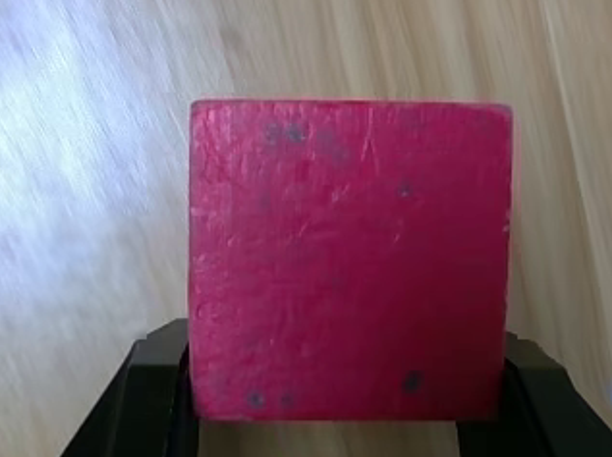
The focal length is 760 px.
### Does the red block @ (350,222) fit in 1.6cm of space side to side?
No.

